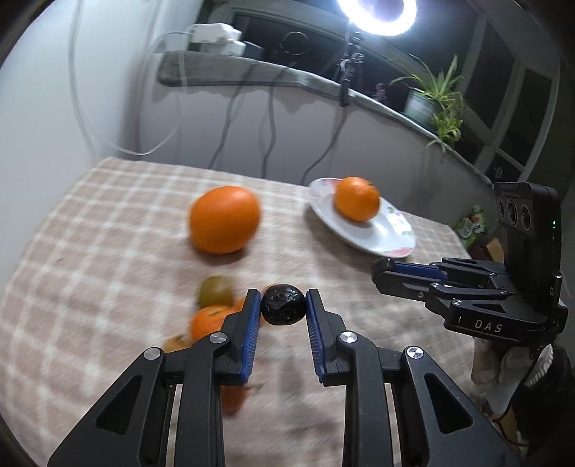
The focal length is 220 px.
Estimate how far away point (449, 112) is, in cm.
38.4
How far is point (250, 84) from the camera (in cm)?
37.5
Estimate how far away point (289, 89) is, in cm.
39.6
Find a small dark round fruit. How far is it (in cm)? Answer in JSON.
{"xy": [283, 304], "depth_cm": 11.2}
